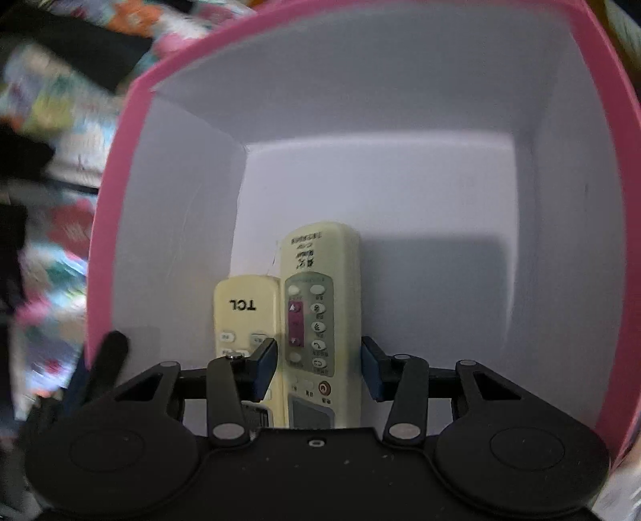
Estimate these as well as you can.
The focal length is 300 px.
Query: Estimate the true distance between the spot at pixel (178, 101) and the TCL remote at pixel (242, 313).
1: 303 mm
2: 144 mm
Result: 2
Query: Looking at this photo, what's the depth of the pink box at pixel (120, 168)?
1: 99 mm
2: 70 mm
3: 142 mm
Result: 3
Query: Say the depth of the spot at pixel (276, 131).
1: 111 mm
2: 542 mm
3: 189 mm
4: 320 mm
Result: 3
Query: Taking depth into account, what's the distance between the pink box at pixel (120, 168) and the spot at pixel (315, 161)?
1: 63 mm
2: 254 mm
3: 127 mm
4: 32 mm
Result: 3
Query: how far away is the longer QUNDA remote at pixel (319, 305) from the camera in this shot
1: 66 mm
2: 96 mm
3: 201 mm
4: 139 mm
Result: 4
Query: Using depth, how far is the spot at pixel (210, 59) from the spot at pixel (99, 79)?
1: 363 mm
2: 2433 mm
3: 684 mm
4: 1291 mm
Result: 3
Query: What distance separates the longer QUNDA remote at pixel (319, 305) from the spot at pixel (276, 131)?
1: 128 mm
2: 276 mm
3: 597 mm
Result: 1
Query: Distance from camera to the TCL remote at pixel (242, 313): does it exceed 300 mm?
1: Yes
2: No
Result: 2
